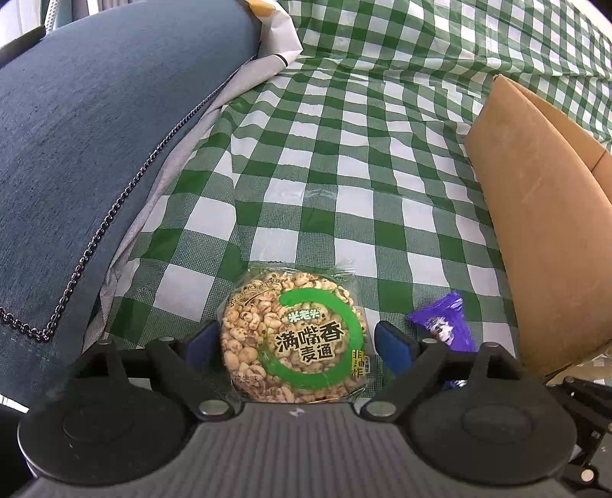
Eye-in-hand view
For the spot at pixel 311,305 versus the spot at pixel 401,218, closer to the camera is the spot at pixel 311,305.
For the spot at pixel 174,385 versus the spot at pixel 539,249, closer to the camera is the spot at pixel 174,385.
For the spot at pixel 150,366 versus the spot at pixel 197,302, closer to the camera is the spot at pixel 150,366.
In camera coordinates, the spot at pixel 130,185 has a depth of 0.184 m.
